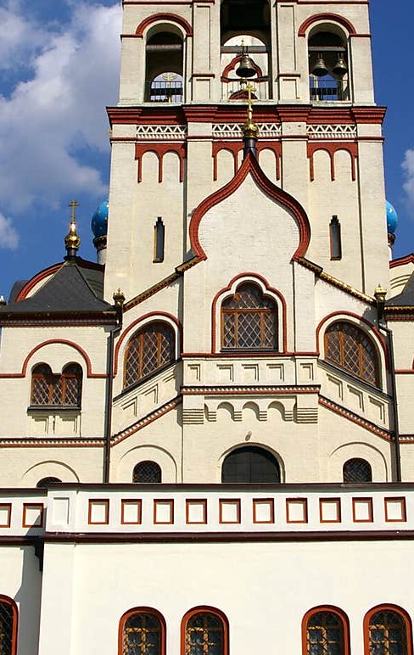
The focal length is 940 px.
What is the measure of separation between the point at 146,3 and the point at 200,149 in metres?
6.07

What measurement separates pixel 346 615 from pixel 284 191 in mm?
13962

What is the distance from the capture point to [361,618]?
16.0 metres

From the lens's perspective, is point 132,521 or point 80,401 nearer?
point 132,521

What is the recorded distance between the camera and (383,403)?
25289 millimetres

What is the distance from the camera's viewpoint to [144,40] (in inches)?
1213

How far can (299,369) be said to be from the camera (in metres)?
24.7

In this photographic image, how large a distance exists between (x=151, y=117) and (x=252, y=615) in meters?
17.8

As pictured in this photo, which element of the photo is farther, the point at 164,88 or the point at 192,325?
the point at 164,88

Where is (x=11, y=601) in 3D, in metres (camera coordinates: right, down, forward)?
(-3.38, 4.73, 16.77)

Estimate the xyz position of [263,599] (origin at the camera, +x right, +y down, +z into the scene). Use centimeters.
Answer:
(97, 460, 1614)

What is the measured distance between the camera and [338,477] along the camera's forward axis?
975 inches

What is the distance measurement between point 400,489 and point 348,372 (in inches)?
374

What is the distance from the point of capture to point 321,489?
54.8 ft

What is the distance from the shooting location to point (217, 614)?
16.1m

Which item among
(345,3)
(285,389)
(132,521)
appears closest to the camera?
(132,521)

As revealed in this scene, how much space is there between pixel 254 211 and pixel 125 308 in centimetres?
451

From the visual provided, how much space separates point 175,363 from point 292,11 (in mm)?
13014

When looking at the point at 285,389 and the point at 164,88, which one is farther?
the point at 164,88

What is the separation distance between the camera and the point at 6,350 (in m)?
26.2

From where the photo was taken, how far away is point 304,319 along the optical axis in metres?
25.1

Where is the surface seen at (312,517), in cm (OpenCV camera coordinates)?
(186, 333, 1656)

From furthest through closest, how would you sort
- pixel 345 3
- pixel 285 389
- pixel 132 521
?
pixel 345 3 → pixel 285 389 → pixel 132 521
